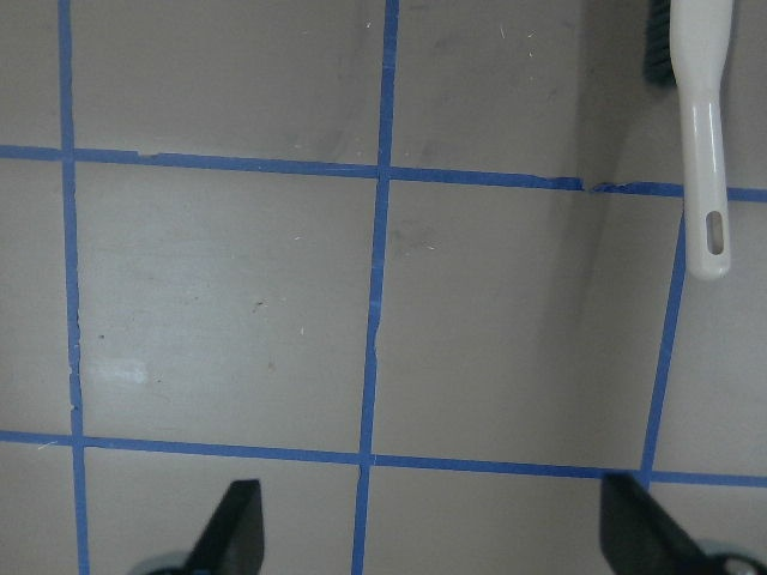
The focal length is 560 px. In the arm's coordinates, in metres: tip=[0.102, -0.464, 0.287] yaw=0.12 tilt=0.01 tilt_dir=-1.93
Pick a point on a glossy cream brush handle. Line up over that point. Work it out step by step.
Glossy cream brush handle: pixel (701, 23)
Going straight down, the gripper lands at: (405, 320)
Gap right in the image ≈ 0.191 m
Gap up in the image ≈ 0.199 m
Image right, in the arm's axes = (cos(yaw), sin(yaw)) = (cos(0.12), sin(0.12)) = (0.993, 0.120)
Image up, in the arm's axes = (-sin(yaw), cos(yaw)) = (-0.120, 0.993)
Move = gap right × image right + gap up × image up = 0.191 × (0.993, 0.120) + 0.199 × (-0.120, 0.993) = (0.166, 0.221) m
Target = tip + move = (0.102, -0.464) + (0.166, 0.221) = (0.268, -0.243) m
Distance to move = √(0.166² + 0.221²) = 0.276 m
Lined up before moving (within 0.02 m)? 0.276 ≥ 0.02, so no
